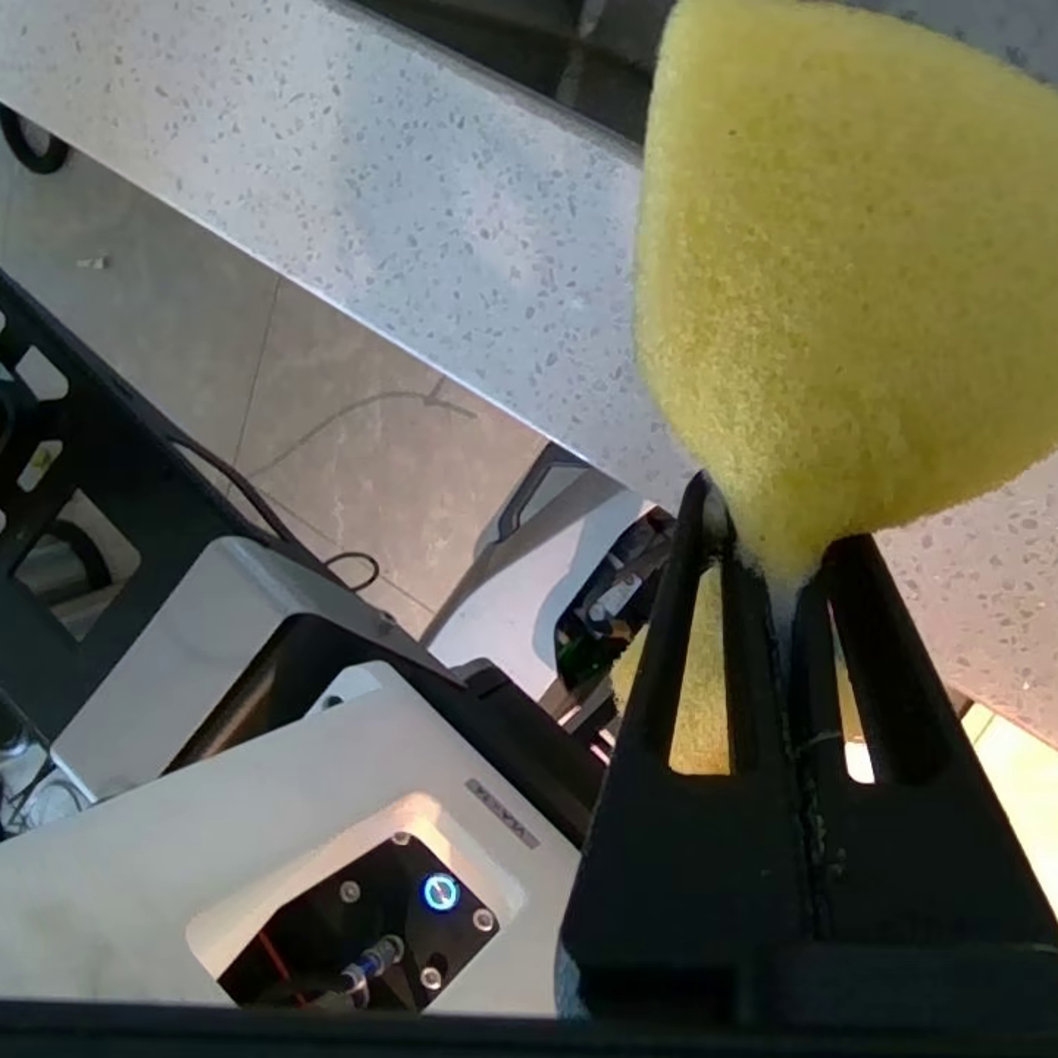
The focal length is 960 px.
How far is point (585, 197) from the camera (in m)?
0.311
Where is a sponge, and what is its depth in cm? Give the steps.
Location: (894, 279)
Edge pixels: (648, 389), (1051, 88)
Apparent size = sqrt((1051 - 648)^2 + (389 - 88)^2) = 503 px
True size ≈ 4.9 cm
Distance from the camera = focal length * true size / apparent size = 960 * 4.9 / 503 = 9.4 cm
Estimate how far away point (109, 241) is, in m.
1.648
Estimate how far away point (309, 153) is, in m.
0.352
